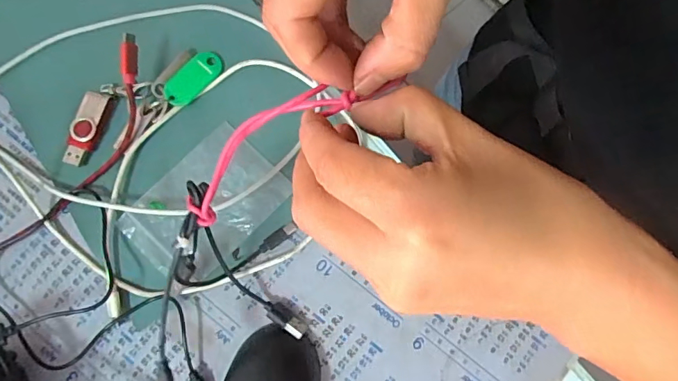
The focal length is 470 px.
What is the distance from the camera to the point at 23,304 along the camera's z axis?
30.9 cm

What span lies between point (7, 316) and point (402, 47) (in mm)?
306

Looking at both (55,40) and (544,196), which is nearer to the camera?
(544,196)

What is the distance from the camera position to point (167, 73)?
0.331 m

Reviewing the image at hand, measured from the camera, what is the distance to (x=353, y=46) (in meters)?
0.198

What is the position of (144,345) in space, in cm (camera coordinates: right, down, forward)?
(-12.7, 10.1, 30.6)

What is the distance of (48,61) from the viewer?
0.341m

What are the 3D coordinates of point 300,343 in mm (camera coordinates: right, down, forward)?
(-24, 96, 296)

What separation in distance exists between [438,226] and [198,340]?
0.762 feet

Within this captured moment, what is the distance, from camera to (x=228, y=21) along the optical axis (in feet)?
1.142

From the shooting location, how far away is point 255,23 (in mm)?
348

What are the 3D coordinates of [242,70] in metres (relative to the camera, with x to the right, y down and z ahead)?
(-0.069, -0.086, 0.336)

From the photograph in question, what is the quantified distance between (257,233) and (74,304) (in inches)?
5.00

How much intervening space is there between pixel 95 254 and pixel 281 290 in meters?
0.127

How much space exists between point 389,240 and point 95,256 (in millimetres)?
251

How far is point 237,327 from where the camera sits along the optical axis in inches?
12.13

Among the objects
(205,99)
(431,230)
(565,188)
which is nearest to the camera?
(431,230)

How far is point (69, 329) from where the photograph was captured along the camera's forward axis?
305 millimetres

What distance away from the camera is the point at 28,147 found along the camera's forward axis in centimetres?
33.0

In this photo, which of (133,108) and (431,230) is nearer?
(431,230)

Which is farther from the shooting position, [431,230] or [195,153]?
[195,153]

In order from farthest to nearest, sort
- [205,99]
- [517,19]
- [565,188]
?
[205,99], [517,19], [565,188]
